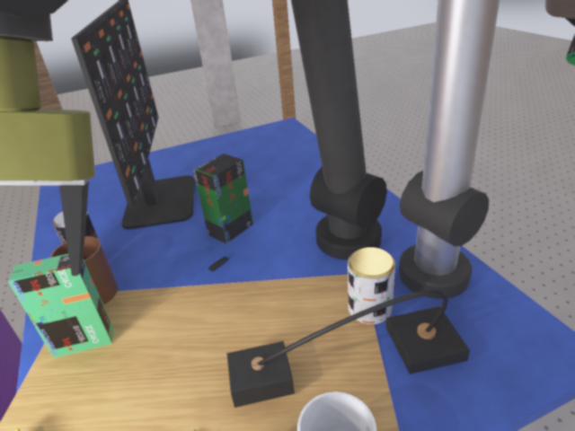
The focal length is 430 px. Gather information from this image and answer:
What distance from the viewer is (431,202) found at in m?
0.69

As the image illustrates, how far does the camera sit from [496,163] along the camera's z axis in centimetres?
248.4

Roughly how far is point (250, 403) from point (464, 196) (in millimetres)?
440

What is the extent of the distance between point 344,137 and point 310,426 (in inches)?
17.26

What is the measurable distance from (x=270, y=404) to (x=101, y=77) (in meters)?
0.60

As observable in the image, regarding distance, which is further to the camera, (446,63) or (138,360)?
(138,360)

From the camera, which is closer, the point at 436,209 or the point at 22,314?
the point at 436,209

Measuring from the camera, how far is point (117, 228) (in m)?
1.03

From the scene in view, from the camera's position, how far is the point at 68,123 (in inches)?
15.43

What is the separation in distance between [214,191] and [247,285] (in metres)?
0.20

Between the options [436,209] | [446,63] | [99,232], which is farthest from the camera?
[99,232]

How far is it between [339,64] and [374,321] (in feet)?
1.34

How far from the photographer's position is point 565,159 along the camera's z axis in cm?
246.1

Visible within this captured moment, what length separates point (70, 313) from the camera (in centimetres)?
68.0

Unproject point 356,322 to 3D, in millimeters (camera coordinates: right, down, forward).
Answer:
(115, 180, 728)

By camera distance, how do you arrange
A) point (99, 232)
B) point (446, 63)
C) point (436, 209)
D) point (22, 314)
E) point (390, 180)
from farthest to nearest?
1. point (390, 180)
2. point (22, 314)
3. point (99, 232)
4. point (436, 209)
5. point (446, 63)

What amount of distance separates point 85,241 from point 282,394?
1.550ft

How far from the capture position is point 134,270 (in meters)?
0.89

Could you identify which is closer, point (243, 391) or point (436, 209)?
point (243, 391)

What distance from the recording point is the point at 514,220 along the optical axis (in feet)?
6.66

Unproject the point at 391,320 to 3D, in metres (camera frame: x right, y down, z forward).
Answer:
(0.165, 0.166, 0.690)

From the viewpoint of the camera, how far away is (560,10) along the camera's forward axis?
69.0 cm

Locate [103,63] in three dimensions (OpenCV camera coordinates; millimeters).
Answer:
(-329, -272, 777)
